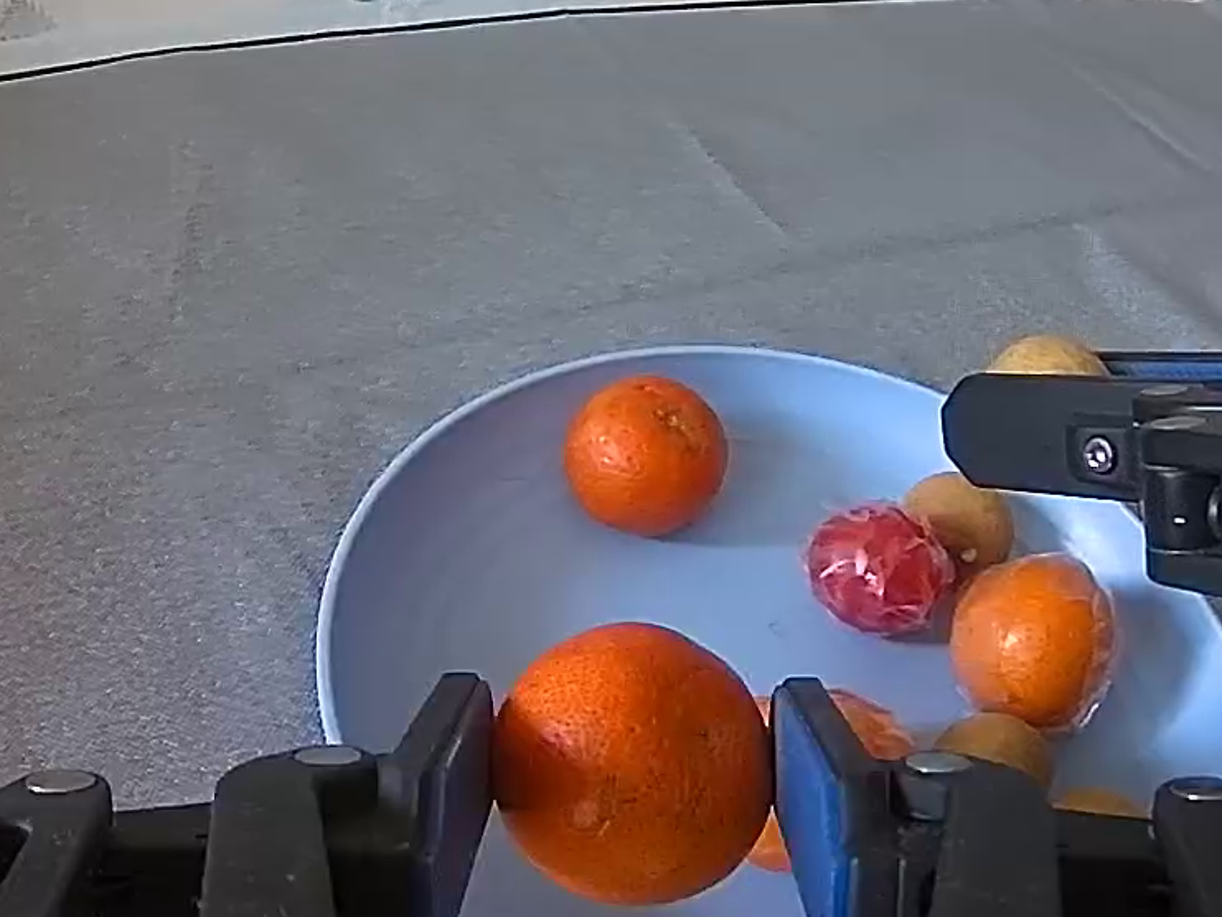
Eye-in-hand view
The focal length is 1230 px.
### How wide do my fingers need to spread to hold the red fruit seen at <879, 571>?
0.031 metres

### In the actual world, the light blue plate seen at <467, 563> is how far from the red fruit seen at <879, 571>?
0.090 metres

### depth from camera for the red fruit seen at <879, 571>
0.264 metres

